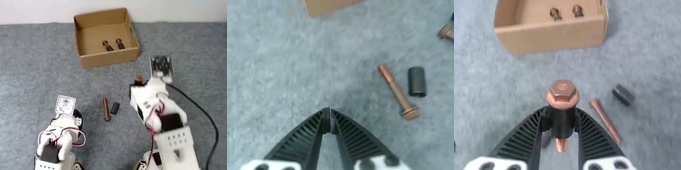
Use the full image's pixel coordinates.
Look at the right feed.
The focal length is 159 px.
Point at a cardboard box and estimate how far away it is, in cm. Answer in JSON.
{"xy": [549, 36], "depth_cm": 27.7}
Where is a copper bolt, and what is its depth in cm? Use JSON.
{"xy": [562, 94], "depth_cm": 10.8}
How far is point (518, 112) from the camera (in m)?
0.279
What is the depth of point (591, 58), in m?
0.302
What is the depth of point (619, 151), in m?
0.085
